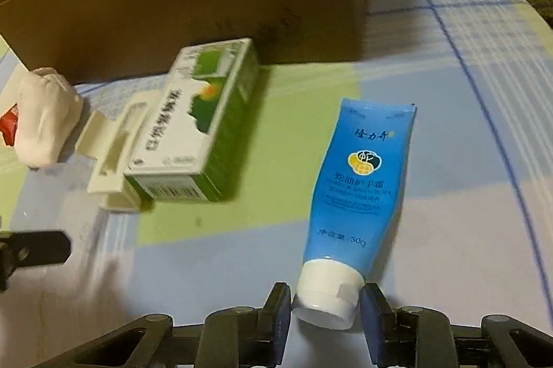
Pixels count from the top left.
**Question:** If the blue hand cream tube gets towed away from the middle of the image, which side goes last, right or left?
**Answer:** left

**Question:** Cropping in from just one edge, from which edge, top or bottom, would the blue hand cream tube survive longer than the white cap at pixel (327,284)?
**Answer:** bottom

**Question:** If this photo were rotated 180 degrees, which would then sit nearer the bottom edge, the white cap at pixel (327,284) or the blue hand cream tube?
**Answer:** the blue hand cream tube

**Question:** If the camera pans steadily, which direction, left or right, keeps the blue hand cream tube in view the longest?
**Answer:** right

